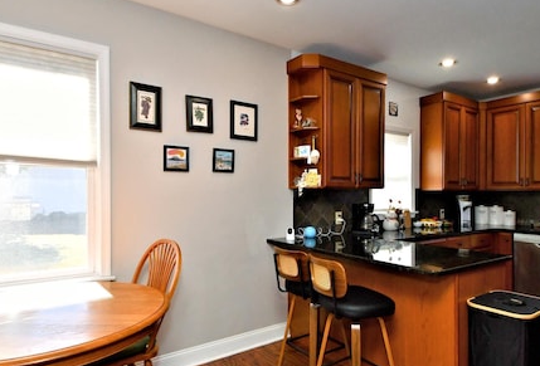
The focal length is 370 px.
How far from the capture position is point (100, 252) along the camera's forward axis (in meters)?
2.49

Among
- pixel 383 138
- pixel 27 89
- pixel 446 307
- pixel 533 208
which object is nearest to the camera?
pixel 446 307

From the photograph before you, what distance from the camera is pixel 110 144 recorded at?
255 cm

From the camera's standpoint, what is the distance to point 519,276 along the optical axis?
152 inches

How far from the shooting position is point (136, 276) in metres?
2.53

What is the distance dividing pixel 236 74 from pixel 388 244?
1.87 m

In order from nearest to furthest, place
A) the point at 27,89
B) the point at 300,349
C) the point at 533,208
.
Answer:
the point at 27,89
the point at 300,349
the point at 533,208

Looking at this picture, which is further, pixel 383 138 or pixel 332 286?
pixel 383 138

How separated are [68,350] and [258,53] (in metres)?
2.64

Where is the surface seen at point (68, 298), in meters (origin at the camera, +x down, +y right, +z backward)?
(0.62, -1.06, -1.98)

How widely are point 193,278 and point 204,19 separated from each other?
6.53 feet

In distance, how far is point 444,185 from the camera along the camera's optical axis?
164 inches

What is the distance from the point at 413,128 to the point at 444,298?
9.43ft

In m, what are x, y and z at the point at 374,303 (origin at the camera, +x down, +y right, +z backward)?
(0.71, 0.62, -2.06)

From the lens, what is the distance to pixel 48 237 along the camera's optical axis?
2.42m

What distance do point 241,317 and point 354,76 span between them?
2.39m

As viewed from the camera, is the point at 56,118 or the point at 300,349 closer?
the point at 56,118

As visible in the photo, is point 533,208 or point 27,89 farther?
point 533,208

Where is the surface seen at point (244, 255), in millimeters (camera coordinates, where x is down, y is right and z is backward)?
(630, -204, -3104)

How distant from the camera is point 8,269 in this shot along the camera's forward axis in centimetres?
229

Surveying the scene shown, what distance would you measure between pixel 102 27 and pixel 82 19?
0.39ft

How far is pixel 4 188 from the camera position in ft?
7.57

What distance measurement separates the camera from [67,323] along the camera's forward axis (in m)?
1.60
